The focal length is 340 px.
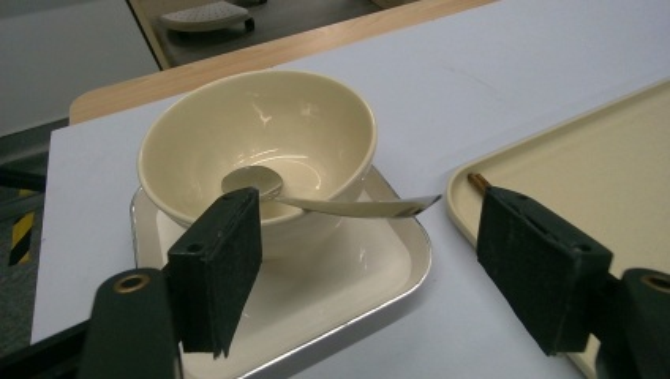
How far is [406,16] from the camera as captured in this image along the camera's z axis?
45.2cm

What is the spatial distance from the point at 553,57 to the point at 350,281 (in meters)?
0.311

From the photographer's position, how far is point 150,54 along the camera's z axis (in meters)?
1.197

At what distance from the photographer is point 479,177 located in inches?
9.02

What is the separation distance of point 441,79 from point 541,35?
0.475ft

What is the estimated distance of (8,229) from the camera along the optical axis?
103.4cm

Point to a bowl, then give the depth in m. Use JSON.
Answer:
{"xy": [261, 133], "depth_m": 0.231}

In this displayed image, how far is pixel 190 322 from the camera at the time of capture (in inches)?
2.75

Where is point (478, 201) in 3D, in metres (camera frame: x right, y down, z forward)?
(0.092, 0.008, 0.222)

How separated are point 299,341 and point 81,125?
10.86 inches

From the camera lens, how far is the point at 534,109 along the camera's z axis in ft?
0.935

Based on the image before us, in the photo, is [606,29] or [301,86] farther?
[606,29]

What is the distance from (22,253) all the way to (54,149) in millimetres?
986

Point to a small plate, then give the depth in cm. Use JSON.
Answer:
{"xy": [348, 291], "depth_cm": 18.7}

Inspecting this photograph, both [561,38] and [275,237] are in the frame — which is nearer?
[275,237]

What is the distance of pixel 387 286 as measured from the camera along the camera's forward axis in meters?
0.189

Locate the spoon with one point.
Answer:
(348, 207)

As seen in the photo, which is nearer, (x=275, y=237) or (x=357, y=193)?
(x=275, y=237)

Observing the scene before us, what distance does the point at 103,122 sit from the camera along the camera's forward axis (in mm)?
301

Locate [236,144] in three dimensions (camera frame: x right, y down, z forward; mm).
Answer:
(-66, -30, 227)
